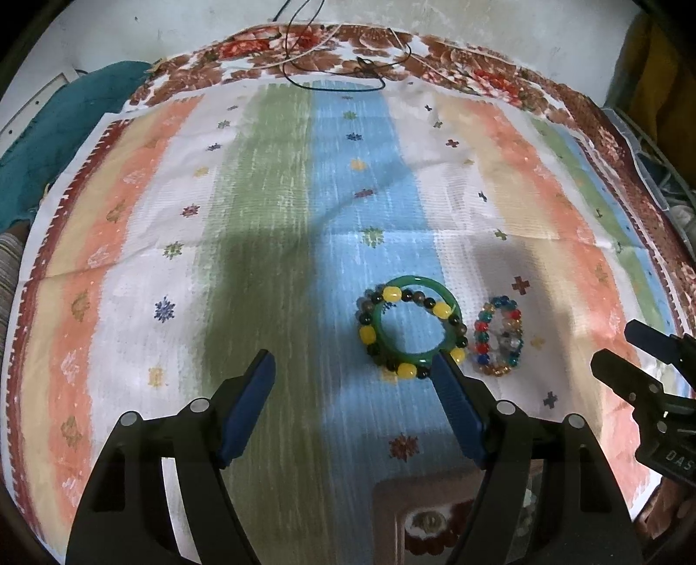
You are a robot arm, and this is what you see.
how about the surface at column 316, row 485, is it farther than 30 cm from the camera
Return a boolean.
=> false
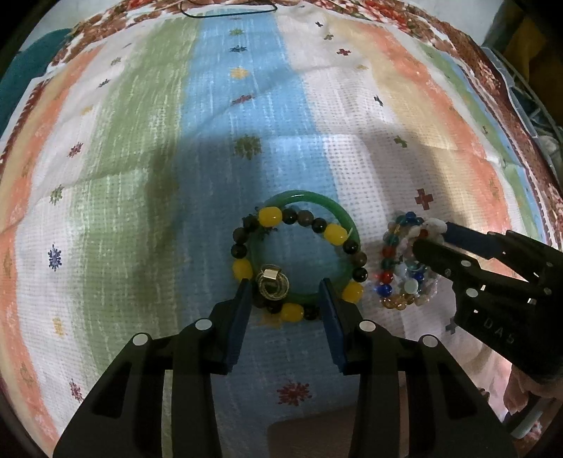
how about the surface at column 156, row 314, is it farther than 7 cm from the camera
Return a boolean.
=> true
